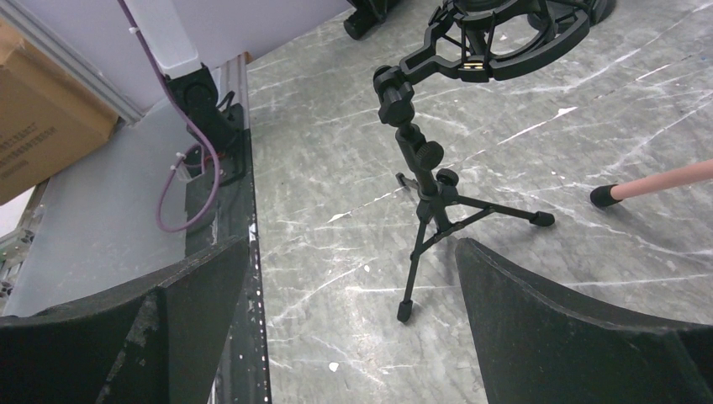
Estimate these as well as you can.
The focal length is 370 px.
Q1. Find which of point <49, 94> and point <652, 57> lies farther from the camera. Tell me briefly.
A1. Point <49, 94> is further.

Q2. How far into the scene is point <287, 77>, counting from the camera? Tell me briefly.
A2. 28 inches or so.

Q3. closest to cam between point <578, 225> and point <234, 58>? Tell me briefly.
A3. I'd say point <578, 225>.

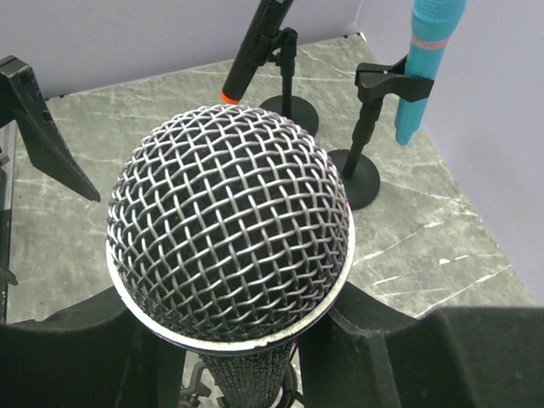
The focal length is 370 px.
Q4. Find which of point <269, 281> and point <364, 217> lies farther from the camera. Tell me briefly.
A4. Point <364, 217> is further.

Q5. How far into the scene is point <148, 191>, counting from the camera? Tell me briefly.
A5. 3 inches or so.

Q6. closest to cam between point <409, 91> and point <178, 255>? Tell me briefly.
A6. I'd say point <178, 255>.

